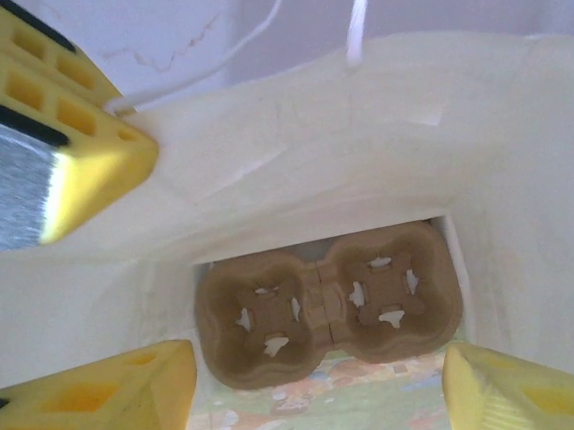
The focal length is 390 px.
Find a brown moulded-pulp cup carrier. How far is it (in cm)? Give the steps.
Location: (382, 300)
Opposite edges: (201, 332), (456, 280)
Size in the image = sqrt((456 - 201)^2 + (332 - 280)^2) = 260 px
Physical size: about 21.2 cm
Distance = focal length * physical size / size in the image = 390 * 21.2 / 260 = 31.8 cm
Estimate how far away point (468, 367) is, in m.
0.080
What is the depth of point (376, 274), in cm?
35.4
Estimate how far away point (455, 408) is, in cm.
8.8
